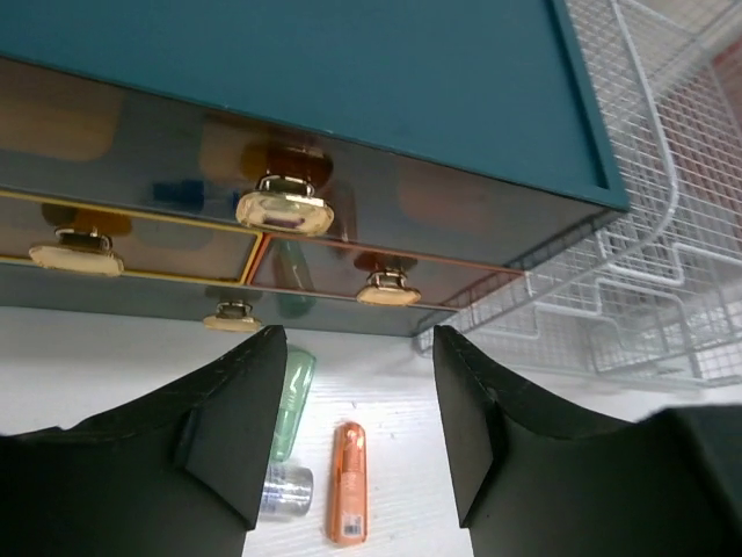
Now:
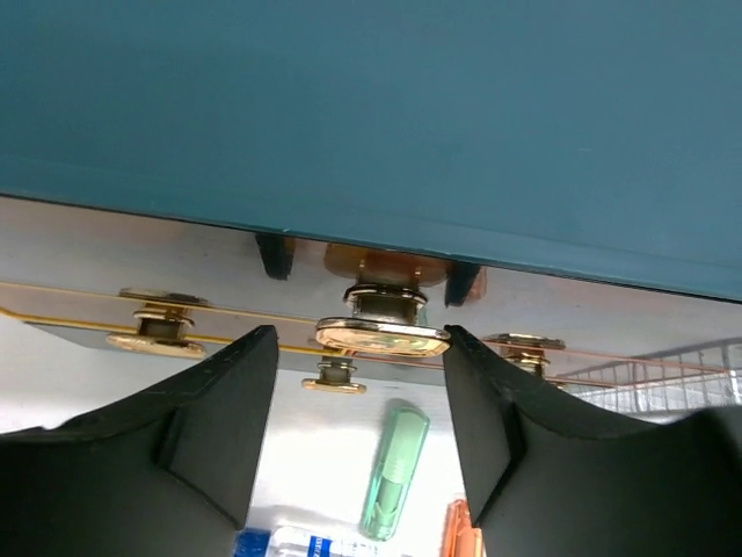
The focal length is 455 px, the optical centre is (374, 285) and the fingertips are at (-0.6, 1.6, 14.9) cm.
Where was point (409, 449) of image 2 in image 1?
[299, 382]
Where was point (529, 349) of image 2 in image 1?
[391, 262]
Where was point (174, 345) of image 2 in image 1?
[95, 253]
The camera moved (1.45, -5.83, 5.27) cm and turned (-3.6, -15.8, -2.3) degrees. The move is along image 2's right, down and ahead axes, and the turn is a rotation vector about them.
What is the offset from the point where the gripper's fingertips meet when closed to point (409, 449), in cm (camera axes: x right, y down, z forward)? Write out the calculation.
Same point in image 1: (299, 382)
Lens distortion: small
With the camera's turn undone = (299, 382) rotated by (3.6, 15.8, 2.3) degrees = (422, 351)
Shift in y = 351 - 449 = -98 px
Pixels from centre = 351 - 285 = 66 px
Depth = (focal length * move down - pixels from centre * move ahead) / shift = (455 * (-5.83) - 66 * 5.27) / (-98) = (-2652.65 - 347.82) / (-98) = -3000.47 / (-98) = 30.6 cm
Right of the camera = (x - centre x) * depth / focal length = (409 - 374) * 30.6 / 455 = 2.4 cm
Down from the camera = (y - centre y) * depth / focal length = (449 - 285) * 30.6 / 455 = 11.0 cm
From the fingertips = (right, down, depth) - fingertips = (2.4, 11.0, 30.6) - (-0.6, 1.6, 14.9) = (3.0, 9.4, 15.7) cm
If I closed now, would that point be between the fingertips? no
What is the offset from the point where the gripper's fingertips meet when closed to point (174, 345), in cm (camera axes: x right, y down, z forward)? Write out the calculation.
Same point in image 1: (95, 253)
Lens distortion: small
With the camera's turn undone = (95, 253) rotated by (3.6, 15.8, 2.3) degrees = (247, 222)
Shift in y = 222 - 345 = -123 px
Pixels from centre = 222 - 285 = -63 px
Depth = (focal length * move down - pixels from centre * move ahead) / shift = (455 * (-5.83) - (-63) * 5.27) / (-123) = (-2652.65 - (-332.01)) / (-123) = -2320.64 / (-123) = 18.9 cm
Right of the camera = (x - centre x) * depth / focal length = (174 - 374) * 18.9 / 455 = -8.3 cm
Down from the camera = (y - centre y) * depth / focal length = (345 - 285) * 18.9 / 455 = 2.5 cm
From the fingertips = (right, down, depth) - fingertips = (-8.3, 2.5, 18.9) - (-0.6, 1.6, 14.9) = (-7.7, 0.9, 4.0) cm
If I closed now, would that point be between the fingertips? no
